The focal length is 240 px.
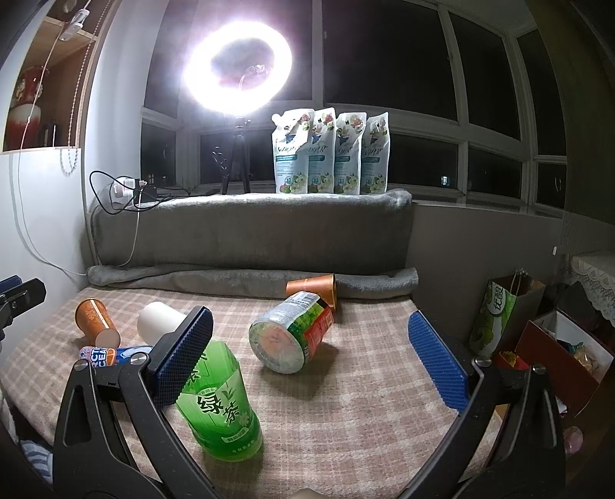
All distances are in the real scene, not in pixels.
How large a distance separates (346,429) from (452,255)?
1.505 feet

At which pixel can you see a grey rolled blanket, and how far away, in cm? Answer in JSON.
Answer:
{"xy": [250, 276], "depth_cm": 45.8}

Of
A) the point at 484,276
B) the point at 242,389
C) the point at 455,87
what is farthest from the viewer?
the point at 455,87

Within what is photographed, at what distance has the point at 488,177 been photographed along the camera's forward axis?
1.155 metres

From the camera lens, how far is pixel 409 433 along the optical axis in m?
0.166

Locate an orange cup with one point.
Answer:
[313,288]

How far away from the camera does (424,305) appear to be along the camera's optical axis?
1.717ft

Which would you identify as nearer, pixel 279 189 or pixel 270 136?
pixel 279 189

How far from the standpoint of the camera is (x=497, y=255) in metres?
0.487

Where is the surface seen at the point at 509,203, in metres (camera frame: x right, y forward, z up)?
(1.405, 1.194, 0.273)

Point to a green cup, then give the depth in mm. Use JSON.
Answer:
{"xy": [220, 402], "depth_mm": 119}

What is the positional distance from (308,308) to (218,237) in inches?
10.99

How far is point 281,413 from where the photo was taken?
0.674ft

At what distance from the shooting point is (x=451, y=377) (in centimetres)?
6.3

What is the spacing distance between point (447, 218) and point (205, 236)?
53.2 centimetres

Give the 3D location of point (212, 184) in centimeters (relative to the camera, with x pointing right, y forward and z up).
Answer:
(-54.0, 122.5, 32.9)

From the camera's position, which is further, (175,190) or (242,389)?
(175,190)

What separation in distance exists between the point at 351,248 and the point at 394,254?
0.321ft

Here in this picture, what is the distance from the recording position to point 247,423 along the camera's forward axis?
0.468 feet

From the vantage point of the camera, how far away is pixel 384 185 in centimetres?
55.8
